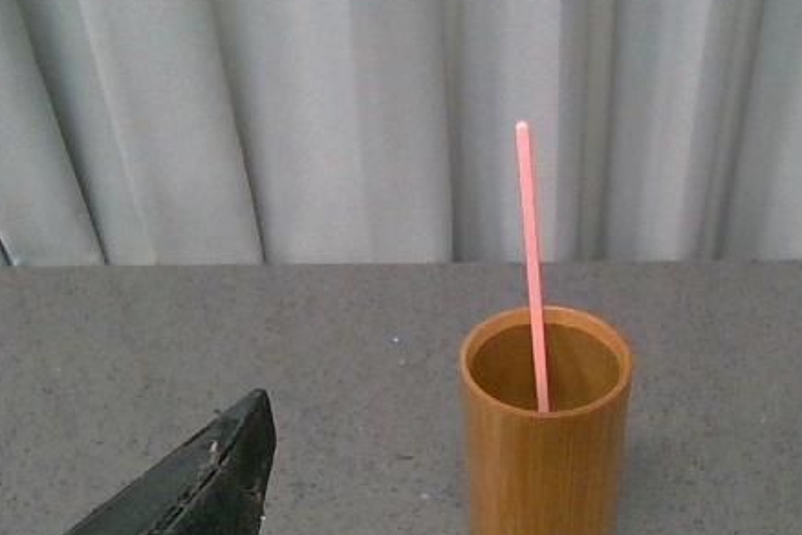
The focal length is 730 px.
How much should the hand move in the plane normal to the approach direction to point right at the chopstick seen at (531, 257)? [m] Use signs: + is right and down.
0.007, 0.124
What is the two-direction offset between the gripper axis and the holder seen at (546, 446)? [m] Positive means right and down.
0.012, 0.173
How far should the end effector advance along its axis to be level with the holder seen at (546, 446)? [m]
0.163
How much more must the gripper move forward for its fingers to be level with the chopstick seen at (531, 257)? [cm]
24.8
